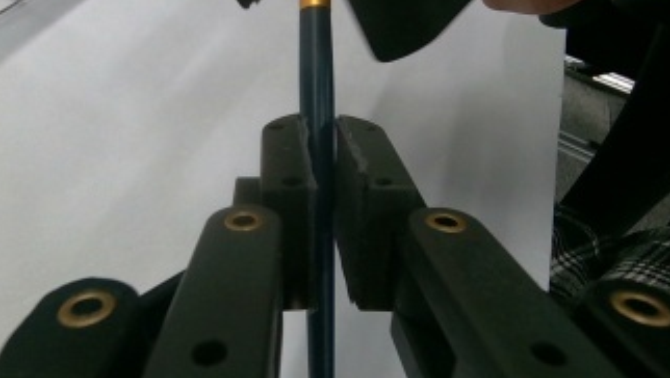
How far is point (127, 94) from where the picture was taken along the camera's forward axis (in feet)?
0.719

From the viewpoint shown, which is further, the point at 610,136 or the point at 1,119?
the point at 610,136

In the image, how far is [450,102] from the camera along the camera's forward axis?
0.922 ft

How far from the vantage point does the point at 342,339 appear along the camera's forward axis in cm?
17.7

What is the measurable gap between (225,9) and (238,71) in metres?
0.057

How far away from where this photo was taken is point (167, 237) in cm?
18.1

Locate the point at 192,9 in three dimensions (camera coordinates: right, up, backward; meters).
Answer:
(-0.087, 0.110, -0.270)

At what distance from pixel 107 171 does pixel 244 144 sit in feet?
0.211

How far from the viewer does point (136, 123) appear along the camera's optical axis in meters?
0.210

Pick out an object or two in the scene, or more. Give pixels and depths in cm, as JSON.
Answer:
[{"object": "small brush", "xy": [317, 104], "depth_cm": 9.5}]

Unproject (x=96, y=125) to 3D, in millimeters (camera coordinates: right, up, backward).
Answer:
(-112, 30, -203)

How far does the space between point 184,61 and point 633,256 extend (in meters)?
0.276

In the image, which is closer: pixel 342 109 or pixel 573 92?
pixel 342 109

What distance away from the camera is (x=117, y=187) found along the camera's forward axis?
0.188m

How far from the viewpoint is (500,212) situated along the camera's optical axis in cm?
23.9

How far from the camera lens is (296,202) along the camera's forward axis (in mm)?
74

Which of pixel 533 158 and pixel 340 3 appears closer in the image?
pixel 533 158
